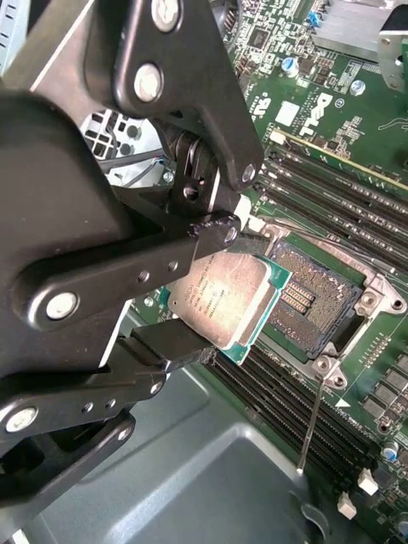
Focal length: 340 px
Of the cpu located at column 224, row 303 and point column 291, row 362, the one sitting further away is point column 291, row 362.
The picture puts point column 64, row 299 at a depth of 62 millimeters.
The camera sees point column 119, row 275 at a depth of 72 millimeters.
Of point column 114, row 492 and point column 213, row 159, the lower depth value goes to point column 213, row 159.
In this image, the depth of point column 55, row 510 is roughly 129 millimeters.
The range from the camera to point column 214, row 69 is 75 millimeters.
